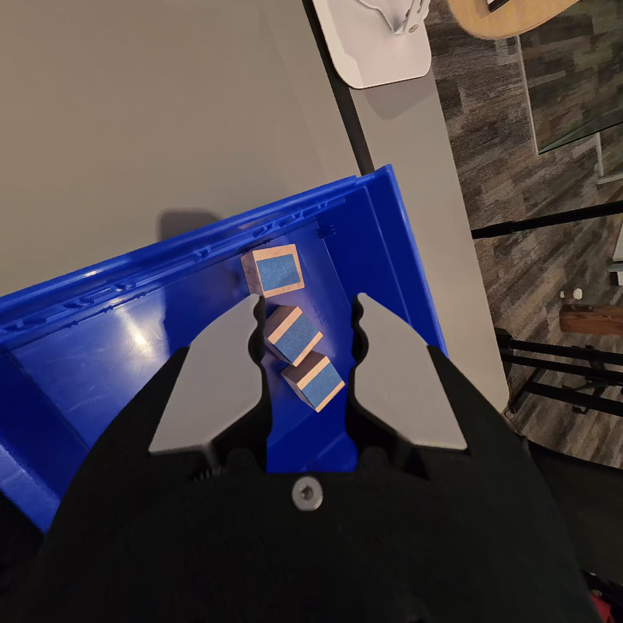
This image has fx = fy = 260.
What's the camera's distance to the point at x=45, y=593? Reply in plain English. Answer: The depth of the point at x=45, y=593 is 42 mm.
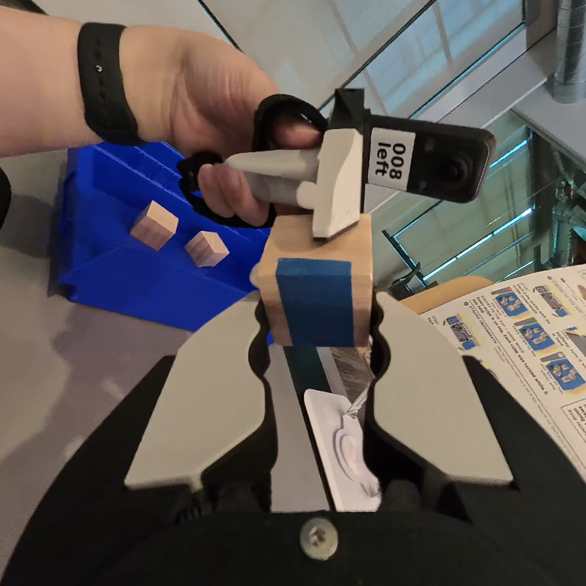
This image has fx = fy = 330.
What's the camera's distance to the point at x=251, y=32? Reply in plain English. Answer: The depth of the point at x=251, y=32 is 2426 mm.
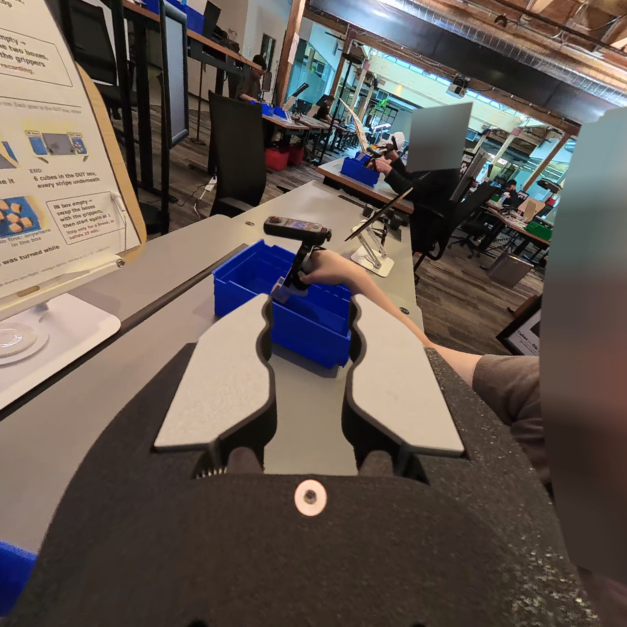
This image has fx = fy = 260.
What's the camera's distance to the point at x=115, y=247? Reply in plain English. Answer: The depth of the point at x=115, y=247 is 358 mm.
